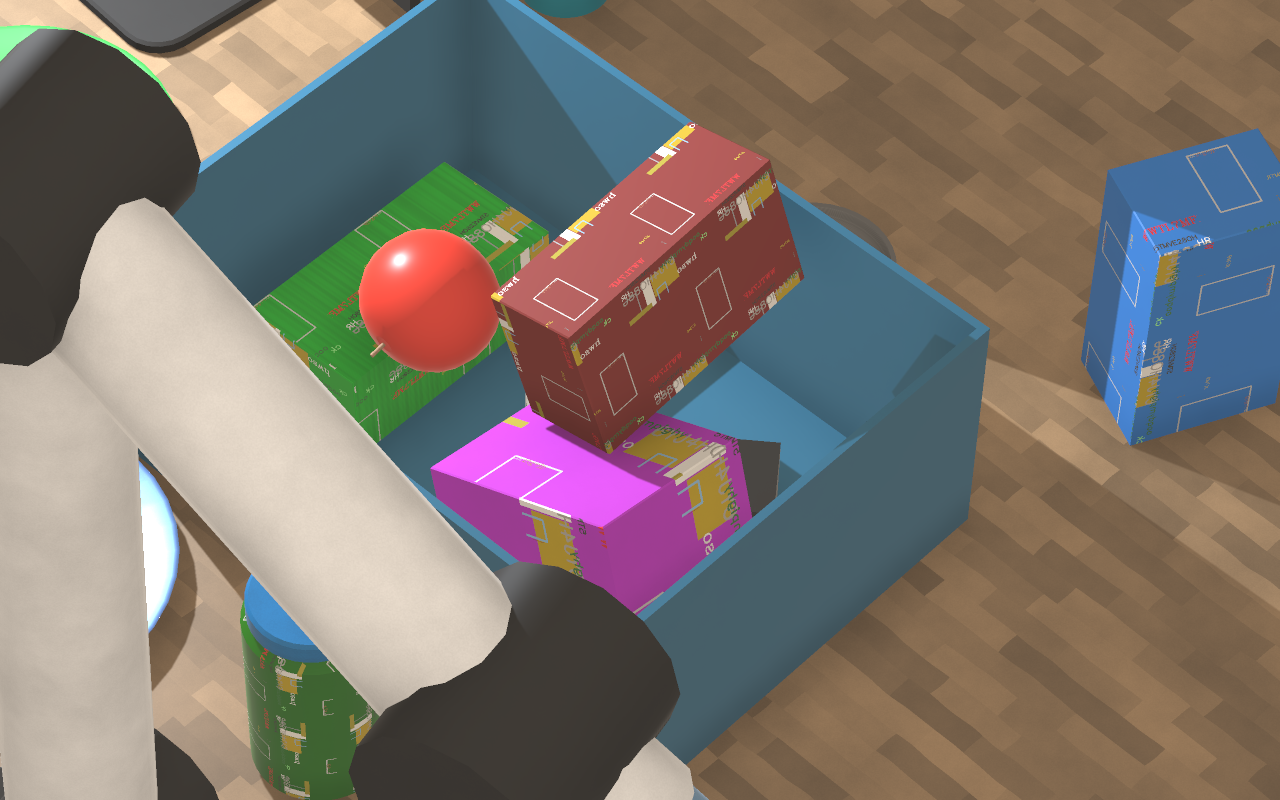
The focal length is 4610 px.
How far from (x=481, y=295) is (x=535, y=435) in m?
0.093

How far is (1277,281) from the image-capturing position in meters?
2.628

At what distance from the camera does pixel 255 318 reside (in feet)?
6.162

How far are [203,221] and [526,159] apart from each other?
0.778 feet

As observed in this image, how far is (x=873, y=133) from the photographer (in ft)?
9.363

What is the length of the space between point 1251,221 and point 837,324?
241mm

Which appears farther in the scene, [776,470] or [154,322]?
[776,470]

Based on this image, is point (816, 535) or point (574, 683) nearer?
point (574, 683)

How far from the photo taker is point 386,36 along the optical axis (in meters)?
2.664

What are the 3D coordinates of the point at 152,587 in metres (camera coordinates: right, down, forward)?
(-0.275, 0.106, 2.604)

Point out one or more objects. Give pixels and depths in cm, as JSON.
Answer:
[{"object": "box", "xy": [649, 286], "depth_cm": 248.8}]

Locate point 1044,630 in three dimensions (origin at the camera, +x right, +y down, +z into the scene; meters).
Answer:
(0.229, 0.131, 2.613)

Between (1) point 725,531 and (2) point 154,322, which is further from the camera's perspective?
(1) point 725,531

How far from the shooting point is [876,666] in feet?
8.512

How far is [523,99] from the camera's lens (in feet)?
8.973

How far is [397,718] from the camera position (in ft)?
6.044

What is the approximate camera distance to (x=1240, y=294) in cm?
262.4

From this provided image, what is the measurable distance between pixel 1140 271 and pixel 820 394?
20.8 cm
